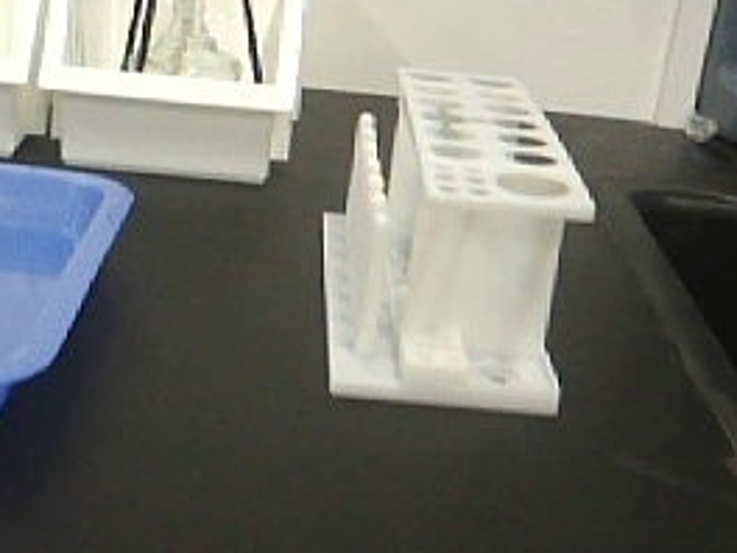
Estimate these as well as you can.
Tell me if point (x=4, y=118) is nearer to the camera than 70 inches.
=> yes
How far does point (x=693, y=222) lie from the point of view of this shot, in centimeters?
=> 93.2 centimeters
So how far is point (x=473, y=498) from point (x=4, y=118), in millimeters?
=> 450 millimeters
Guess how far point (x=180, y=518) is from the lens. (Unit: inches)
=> 19.3 inches
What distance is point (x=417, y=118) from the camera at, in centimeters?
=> 67.0 centimeters
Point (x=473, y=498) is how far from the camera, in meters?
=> 0.529 meters
